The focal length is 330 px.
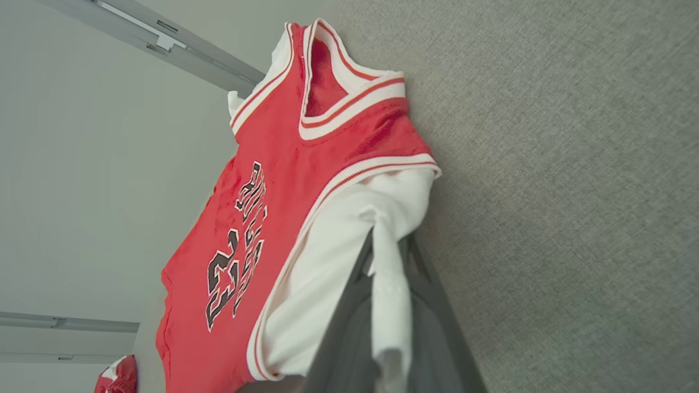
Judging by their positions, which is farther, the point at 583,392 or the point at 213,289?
the point at 213,289

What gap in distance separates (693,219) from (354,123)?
0.168 metres

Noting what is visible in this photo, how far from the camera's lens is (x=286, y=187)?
10.54 inches

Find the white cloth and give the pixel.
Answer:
(387, 301)

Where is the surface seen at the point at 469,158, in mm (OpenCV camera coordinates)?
(62, -19, 167)

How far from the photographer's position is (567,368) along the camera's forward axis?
119mm

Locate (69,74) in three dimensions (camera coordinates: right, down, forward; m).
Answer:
(-0.524, -0.229, 0.656)

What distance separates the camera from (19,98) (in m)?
0.660

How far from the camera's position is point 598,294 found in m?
0.115

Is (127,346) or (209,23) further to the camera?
(127,346)

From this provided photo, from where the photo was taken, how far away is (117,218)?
0.905m

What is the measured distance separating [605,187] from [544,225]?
0.027 metres

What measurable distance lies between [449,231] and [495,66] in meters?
0.090

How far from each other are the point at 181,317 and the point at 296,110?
0.293 metres

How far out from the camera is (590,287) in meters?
0.118

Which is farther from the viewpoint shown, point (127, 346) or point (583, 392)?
point (127, 346)

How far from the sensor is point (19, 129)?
0.698 metres

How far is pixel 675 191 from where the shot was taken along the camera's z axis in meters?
0.103
